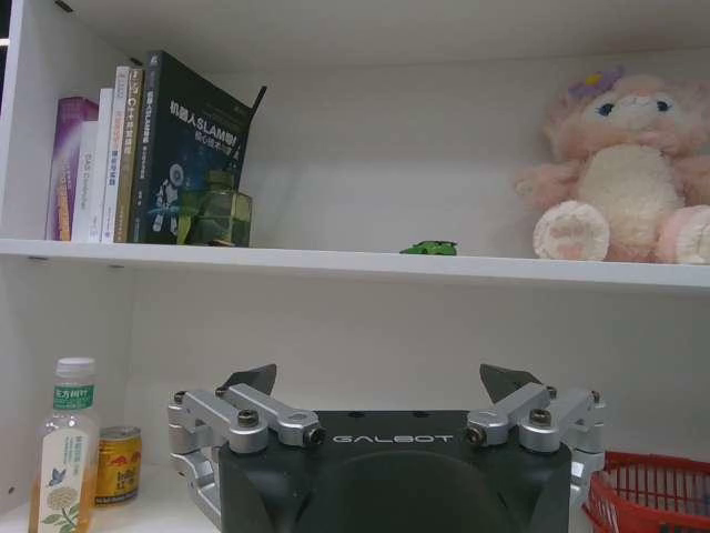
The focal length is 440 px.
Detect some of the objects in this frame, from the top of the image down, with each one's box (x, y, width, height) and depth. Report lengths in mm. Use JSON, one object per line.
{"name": "black book", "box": [129, 51, 136, 193], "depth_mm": 605}
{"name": "white book", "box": [101, 67, 29, 176], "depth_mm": 556}
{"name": "pink plush toy", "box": [516, 68, 194, 196], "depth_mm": 473}
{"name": "brown book", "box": [114, 68, 30, 174], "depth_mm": 549}
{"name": "white book", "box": [87, 88, 27, 155], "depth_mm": 559}
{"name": "purple book", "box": [45, 97, 53, 144], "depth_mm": 578}
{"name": "white book", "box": [71, 121, 27, 121], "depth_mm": 570}
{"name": "green toy car", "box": [400, 241, 57, 14], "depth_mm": 469}
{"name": "clear plastic tea bottle", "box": [29, 358, 71, 175], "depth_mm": 490}
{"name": "yellow drink can", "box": [95, 426, 47, 80], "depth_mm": 572}
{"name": "red plastic basket", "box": [585, 452, 125, 81], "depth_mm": 549}

